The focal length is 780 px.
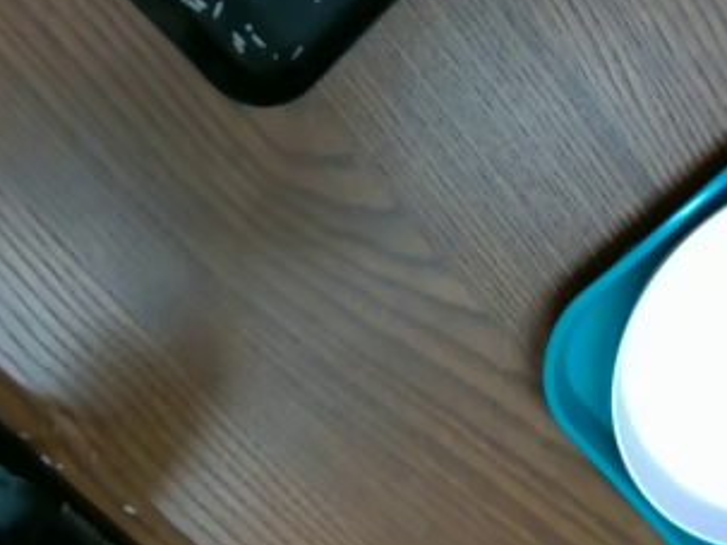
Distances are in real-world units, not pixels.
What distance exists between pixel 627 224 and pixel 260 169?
0.161m

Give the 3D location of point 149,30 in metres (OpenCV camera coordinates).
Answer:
(-0.085, -0.096, 0.311)

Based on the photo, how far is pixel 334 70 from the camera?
12.55 inches

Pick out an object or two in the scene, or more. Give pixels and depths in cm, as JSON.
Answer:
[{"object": "teal tray", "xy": [596, 358], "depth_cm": 35.7}]

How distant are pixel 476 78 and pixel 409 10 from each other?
1.50 inches

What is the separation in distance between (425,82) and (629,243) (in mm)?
115

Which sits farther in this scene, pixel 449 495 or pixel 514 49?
pixel 449 495

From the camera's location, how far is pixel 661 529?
37.2 centimetres

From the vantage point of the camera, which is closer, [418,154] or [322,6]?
[322,6]

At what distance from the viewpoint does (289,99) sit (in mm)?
317

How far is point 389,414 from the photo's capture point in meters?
0.366

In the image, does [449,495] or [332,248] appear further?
[449,495]

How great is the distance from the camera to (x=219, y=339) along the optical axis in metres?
0.351

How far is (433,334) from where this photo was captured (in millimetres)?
355

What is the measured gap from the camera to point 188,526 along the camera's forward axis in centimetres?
37.9

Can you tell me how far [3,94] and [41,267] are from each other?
0.074 metres

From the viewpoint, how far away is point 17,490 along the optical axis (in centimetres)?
33.7

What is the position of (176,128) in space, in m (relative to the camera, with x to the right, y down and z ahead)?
(-0.078, -0.059, 0.323)
